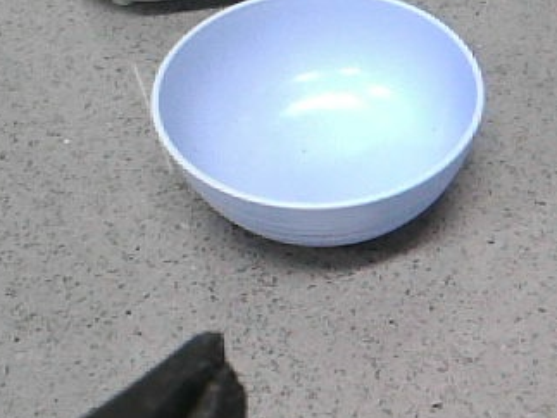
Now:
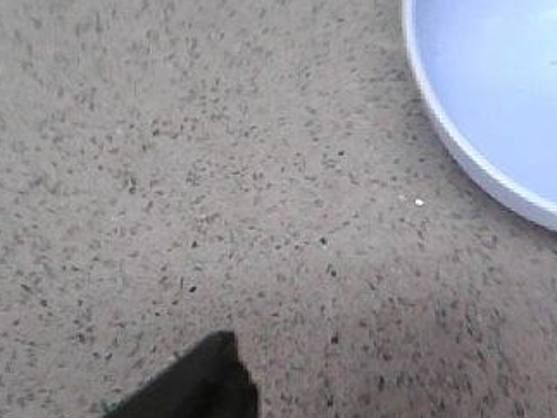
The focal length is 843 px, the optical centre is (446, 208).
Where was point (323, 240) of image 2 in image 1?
[128, 312]
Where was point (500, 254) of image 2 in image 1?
[281, 288]
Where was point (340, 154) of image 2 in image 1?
[137, 249]
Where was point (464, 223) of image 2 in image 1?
[248, 274]
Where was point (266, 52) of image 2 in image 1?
[68, 193]
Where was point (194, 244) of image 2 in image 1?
[16, 338]
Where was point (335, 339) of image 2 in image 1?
hidden
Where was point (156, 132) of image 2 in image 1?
out of view
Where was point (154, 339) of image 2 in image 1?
out of view
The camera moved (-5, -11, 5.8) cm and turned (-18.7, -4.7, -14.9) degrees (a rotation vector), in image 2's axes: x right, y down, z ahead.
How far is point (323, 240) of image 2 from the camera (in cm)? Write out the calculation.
Match in image 1: (128, 312)
Lens distortion: small
With the camera's turn undone = (128, 312) rotated by (18.7, 4.7, 14.9) degrees = (217, -40)
Parallax in y = -40 − 240 = -280 px
Pixels from centre = -40 − 208 = -248 px
Depth = (focal length × move down − pixels from centre × move ahead) / parallax = (843 × (-11) − (-248) × 5.8) / (-280) = (-9273 − (-1438.4)) / (-280) = -7834.6 / (-280) = 28.0 cm
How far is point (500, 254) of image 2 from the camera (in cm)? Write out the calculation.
Match in image 1: (281, 288)
Lens distortion: small
With the camera's turn undone = (281, 288) rotated by (18.7, 4.7, 14.9) degrees = (369, -25)
Parallax in y = -25 − 254 = -279 px
Pixels from centre = -25 − 208 = -233 px
Depth = (focal length × move down − pixels from centre × move ahead) / parallax = (843 × (-11) − (-233) × 5.8) / (-279) = (-9273 − (-1351.4)) / (-279) = -7921.6 / (-279) = 28.4 cm
